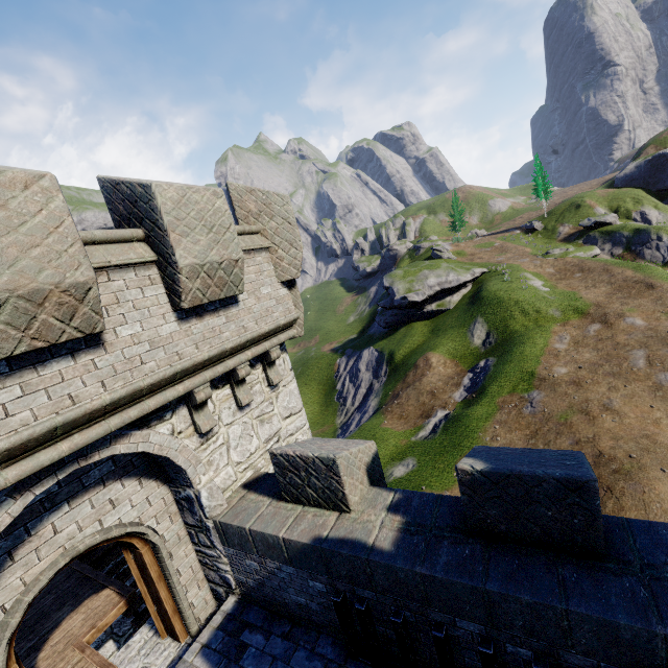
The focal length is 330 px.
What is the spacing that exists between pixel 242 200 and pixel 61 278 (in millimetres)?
4256

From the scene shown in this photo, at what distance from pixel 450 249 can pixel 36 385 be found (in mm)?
60974

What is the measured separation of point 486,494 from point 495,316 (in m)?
35.6

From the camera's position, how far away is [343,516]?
503cm

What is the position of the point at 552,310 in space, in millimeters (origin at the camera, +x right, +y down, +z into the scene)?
(21646, -2325, 33062)

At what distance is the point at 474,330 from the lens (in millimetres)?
36750

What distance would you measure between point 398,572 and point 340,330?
2510 inches

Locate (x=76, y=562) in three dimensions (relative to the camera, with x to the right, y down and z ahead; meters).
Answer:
(-6.76, 6.00, 8.78)

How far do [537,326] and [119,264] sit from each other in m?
35.3

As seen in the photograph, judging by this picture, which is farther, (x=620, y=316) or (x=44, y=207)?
(x=620, y=316)

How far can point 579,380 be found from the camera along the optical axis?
79.5 ft

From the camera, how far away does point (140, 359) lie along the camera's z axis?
4715mm

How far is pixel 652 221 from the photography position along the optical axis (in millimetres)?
48438

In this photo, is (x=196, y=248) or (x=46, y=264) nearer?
(x=46, y=264)

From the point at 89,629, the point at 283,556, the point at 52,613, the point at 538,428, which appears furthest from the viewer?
the point at 538,428

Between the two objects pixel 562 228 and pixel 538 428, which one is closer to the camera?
pixel 538 428

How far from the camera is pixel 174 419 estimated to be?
5559 millimetres

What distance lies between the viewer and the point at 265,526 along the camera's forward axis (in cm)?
524

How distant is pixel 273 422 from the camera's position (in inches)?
297

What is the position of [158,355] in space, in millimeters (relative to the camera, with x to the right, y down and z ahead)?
(-2602, 317, 4941)

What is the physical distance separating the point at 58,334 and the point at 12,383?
2.17ft

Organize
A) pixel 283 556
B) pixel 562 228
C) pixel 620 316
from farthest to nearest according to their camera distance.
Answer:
pixel 562 228 > pixel 620 316 > pixel 283 556

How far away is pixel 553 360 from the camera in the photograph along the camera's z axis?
88.5 ft
